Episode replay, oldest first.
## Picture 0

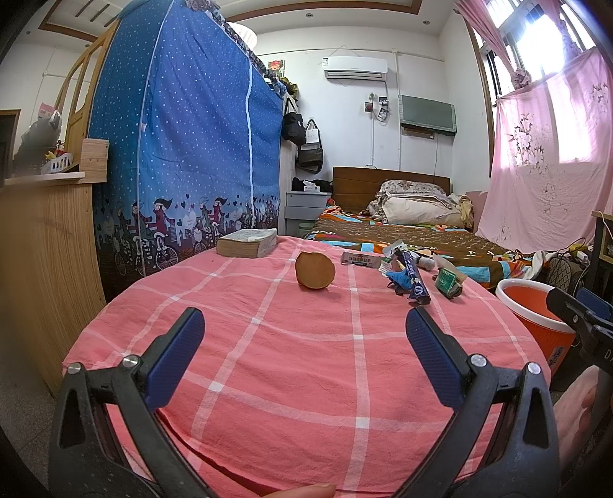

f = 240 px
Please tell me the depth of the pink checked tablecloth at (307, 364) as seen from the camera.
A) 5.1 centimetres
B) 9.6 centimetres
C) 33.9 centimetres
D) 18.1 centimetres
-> D
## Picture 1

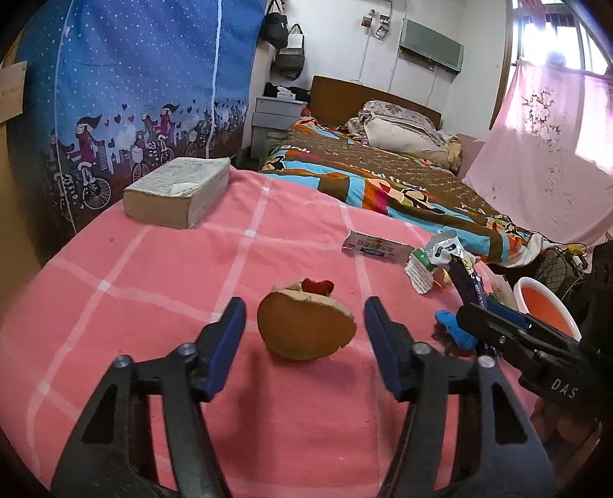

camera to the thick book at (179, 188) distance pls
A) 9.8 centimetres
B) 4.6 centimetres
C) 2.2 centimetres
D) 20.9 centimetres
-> D
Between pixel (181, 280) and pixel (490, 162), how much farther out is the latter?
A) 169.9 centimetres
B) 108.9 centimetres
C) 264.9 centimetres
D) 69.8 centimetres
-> B
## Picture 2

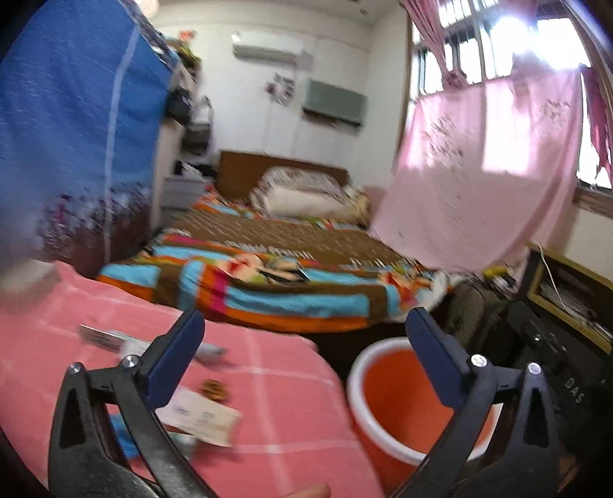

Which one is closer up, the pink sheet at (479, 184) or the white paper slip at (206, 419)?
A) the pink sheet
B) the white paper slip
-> B
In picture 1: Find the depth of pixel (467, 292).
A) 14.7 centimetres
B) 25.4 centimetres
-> A
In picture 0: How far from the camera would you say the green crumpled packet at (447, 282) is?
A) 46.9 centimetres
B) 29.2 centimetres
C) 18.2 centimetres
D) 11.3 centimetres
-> B
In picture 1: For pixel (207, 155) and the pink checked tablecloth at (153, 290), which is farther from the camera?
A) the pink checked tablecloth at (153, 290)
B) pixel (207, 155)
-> B
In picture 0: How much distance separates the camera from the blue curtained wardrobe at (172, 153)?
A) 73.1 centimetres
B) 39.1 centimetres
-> A
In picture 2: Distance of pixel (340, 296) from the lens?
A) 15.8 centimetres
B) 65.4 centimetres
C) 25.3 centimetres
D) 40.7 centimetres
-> B
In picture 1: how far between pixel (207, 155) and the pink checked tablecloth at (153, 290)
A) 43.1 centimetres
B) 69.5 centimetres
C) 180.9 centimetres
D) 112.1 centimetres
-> D
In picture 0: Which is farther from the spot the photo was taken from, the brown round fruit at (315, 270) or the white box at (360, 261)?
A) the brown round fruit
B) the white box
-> B
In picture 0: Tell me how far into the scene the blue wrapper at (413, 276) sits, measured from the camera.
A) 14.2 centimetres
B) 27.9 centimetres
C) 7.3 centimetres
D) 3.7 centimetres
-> B
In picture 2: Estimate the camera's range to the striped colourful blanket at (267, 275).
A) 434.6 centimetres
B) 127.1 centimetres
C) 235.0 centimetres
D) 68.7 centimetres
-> D
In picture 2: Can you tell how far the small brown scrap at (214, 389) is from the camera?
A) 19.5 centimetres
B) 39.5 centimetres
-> A
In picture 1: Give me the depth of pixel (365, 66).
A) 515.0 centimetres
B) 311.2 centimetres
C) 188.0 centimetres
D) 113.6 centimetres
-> C
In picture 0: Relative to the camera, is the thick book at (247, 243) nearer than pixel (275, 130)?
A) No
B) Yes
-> B
